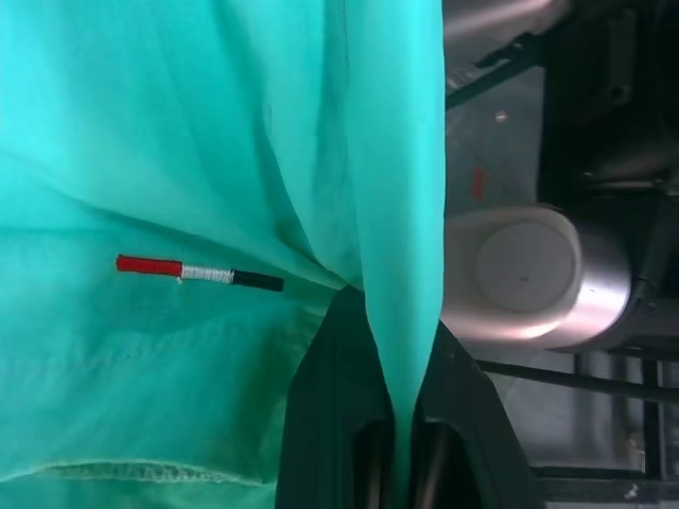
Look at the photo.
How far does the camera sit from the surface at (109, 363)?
The surface at (109, 363) has a depth from the camera of 9.5 cm.
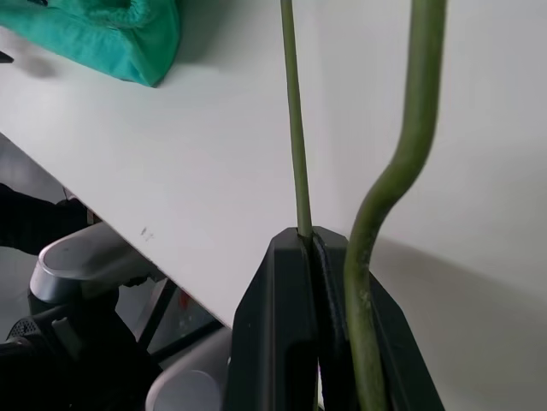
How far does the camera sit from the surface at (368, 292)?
The surface at (368, 292) has a depth from the camera of 6.2 cm.
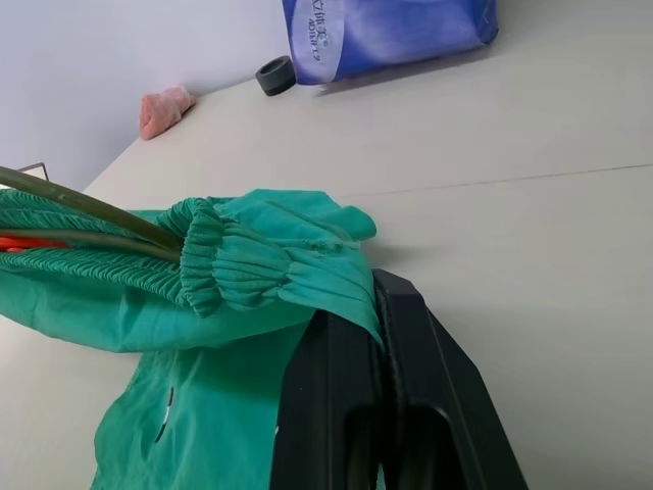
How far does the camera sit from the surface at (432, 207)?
The surface at (432, 207) has a depth from the camera of 28.4 cm.
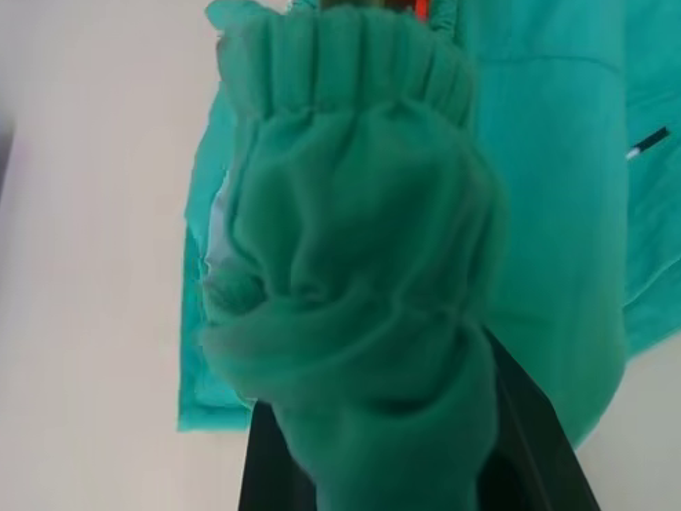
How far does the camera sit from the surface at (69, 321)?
The surface at (69, 321) has a depth from the camera of 32.9 cm.
